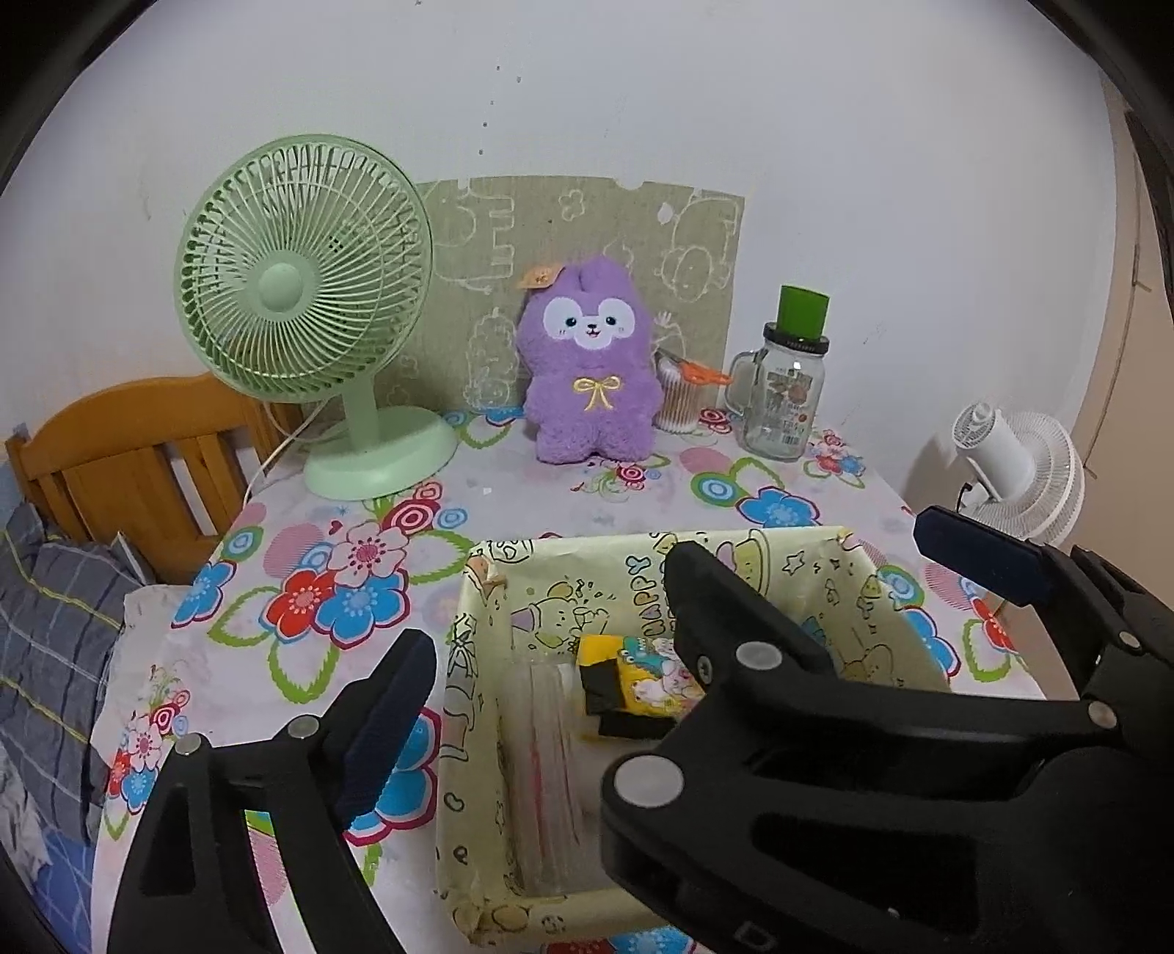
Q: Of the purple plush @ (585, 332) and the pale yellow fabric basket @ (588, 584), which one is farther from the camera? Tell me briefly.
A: My answer is the purple plush.
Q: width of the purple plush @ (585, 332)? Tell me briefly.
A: My estimate is 12 cm.
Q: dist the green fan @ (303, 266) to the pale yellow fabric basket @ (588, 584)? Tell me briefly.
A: Somewhere around 28 cm.
